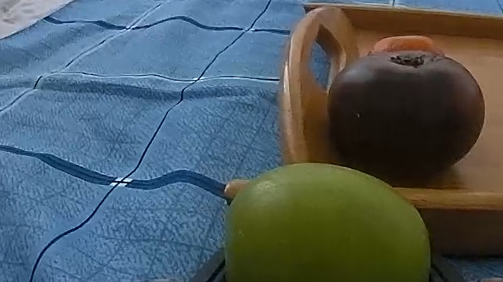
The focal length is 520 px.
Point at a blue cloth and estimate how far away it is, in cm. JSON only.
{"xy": [74, 157], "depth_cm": 23.6}
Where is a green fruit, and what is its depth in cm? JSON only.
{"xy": [326, 255], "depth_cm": 11.4}
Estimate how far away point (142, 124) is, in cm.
27.0
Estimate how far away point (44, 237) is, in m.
0.175
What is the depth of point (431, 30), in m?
0.395
